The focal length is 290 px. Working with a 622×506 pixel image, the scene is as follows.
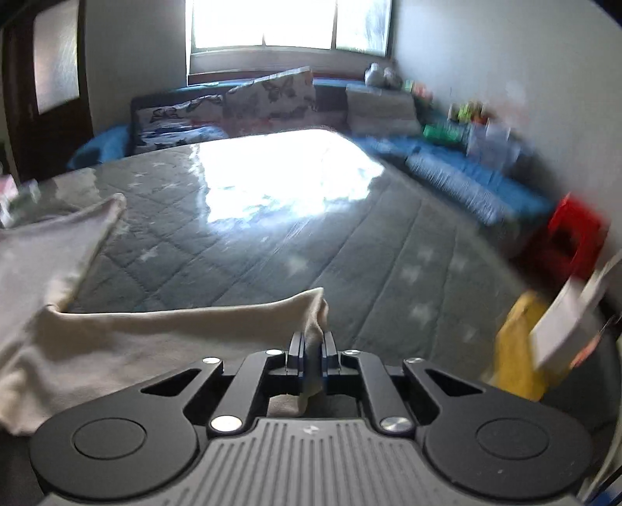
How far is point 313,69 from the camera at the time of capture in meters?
2.306

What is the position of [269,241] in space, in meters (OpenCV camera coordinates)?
(-0.039, -0.027, 0.274)

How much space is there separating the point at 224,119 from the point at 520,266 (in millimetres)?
2116

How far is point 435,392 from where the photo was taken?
0.066 metres

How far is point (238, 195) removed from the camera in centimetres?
34.8

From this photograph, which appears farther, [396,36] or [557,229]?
[396,36]

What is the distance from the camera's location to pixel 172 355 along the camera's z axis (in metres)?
0.152

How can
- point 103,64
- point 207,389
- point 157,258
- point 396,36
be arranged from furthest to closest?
point 396,36 → point 103,64 → point 157,258 → point 207,389

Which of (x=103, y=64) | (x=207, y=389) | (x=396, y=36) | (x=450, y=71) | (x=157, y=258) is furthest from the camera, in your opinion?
(x=396, y=36)

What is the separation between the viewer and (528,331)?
156 millimetres

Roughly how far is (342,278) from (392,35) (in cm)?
345.8

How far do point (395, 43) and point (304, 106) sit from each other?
1746 millimetres

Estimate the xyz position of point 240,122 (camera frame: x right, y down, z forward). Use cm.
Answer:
(-47.2, -98.1, 171.5)

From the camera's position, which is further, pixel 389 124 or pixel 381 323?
pixel 389 124

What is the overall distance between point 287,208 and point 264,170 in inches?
4.90

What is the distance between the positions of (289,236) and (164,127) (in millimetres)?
1757

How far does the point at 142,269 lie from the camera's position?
9.18 inches

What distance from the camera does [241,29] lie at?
1.986 metres

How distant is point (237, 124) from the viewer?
67.58 inches

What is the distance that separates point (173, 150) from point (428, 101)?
7.877ft

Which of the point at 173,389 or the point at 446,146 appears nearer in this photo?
the point at 173,389

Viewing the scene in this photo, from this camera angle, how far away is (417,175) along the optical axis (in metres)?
1.558

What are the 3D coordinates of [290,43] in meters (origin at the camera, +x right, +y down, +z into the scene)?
(-0.207, -2.230, 2.223)
